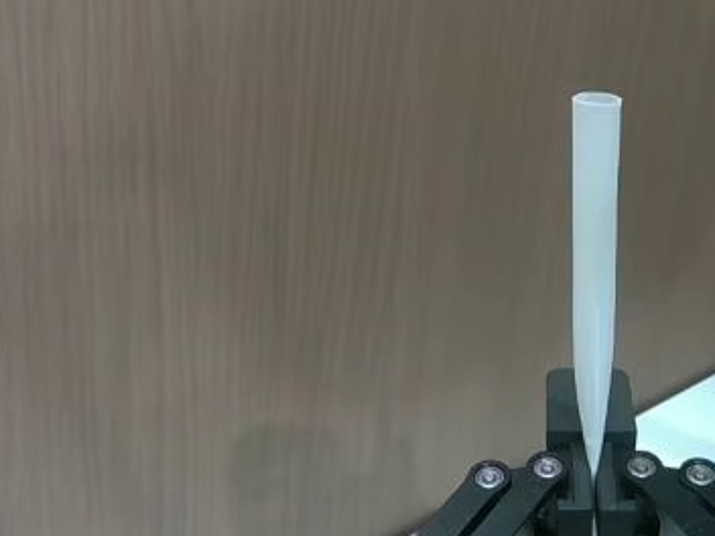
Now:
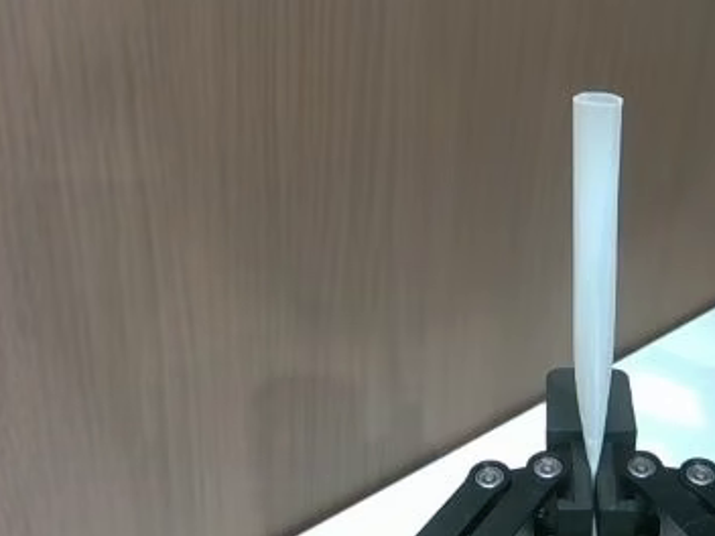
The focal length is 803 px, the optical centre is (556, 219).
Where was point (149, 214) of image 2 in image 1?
[162, 280]
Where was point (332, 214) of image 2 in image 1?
[337, 282]
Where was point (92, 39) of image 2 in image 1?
[121, 114]
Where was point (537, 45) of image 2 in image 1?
[541, 122]
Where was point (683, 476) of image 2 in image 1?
on the gripper
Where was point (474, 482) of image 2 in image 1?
on the gripper
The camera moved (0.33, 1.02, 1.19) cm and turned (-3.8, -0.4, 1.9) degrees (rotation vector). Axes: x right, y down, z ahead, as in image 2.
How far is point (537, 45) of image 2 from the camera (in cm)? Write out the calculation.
Match in image 1: (541, 122)
Lens distortion: small
Without the rotation = (541, 122) rotated by (3.8, 0.4, -1.9) degrees = (542, 68)
Shift in y = 68 - 45 = 23 px
Pixels from centre = 68 - 219 = -151 px
Depth = (focal length * move down - pixels from centre * move ahead) / shift = (803 * 1.02 - (-151) * 1.19) / 23 = (819.06 - (-179.69)) / 23 = 998.75 / 23 = 43.4 cm
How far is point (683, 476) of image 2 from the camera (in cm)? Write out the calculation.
Match in image 1: it moves with the camera, so can't triangulate
Estimated depth: about 15.3 cm
